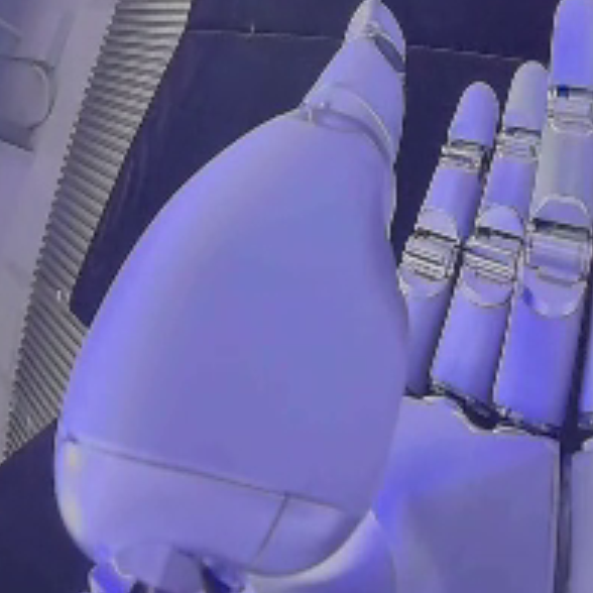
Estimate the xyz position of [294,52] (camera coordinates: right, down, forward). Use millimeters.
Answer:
(-9, -411, 810)

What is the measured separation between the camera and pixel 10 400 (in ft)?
4.39

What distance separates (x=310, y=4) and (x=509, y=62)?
1.475 feet

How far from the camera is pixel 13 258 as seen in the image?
1348 mm

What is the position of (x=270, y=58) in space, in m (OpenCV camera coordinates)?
(-0.063, -0.414, 0.842)

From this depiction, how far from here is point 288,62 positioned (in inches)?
32.21

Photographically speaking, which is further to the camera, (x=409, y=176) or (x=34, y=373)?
(x=34, y=373)

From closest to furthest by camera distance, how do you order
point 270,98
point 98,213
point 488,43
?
point 488,43
point 270,98
point 98,213

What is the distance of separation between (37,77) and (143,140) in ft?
2.53

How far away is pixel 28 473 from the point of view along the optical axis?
80.1 cm

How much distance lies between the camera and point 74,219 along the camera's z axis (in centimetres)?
121.9

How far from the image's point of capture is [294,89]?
803 mm

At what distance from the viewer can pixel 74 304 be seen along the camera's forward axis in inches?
42.84

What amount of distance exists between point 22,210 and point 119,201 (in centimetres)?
62.5

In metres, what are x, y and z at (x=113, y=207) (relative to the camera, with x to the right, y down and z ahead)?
(-0.500, -0.172, 1.062)

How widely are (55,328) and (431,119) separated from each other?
1.17m

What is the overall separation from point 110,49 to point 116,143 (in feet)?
1.07

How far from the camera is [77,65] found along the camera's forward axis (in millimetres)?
1303

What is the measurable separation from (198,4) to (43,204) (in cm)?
80.1

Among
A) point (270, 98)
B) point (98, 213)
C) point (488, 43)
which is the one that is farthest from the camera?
point (98, 213)

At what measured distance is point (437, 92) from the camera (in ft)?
2.16
